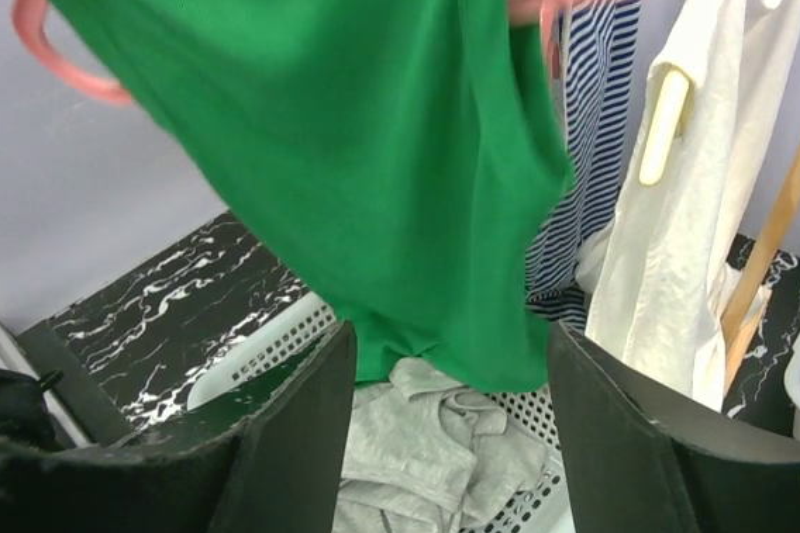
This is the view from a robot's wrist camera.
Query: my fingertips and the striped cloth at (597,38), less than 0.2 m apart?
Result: no
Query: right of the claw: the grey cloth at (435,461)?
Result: no
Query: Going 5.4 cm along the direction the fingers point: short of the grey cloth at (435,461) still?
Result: yes
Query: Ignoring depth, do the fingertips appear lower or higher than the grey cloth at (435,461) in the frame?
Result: higher
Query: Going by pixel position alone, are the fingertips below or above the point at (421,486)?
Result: above
